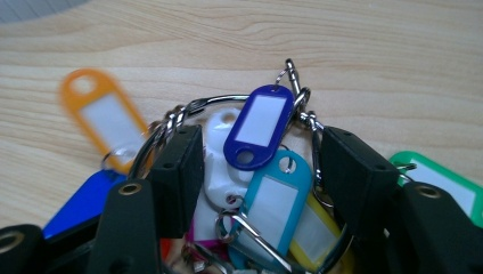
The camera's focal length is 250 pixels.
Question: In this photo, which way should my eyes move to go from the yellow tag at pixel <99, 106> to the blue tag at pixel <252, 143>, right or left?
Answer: Right

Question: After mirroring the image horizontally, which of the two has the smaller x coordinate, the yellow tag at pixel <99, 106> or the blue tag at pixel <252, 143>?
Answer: The blue tag

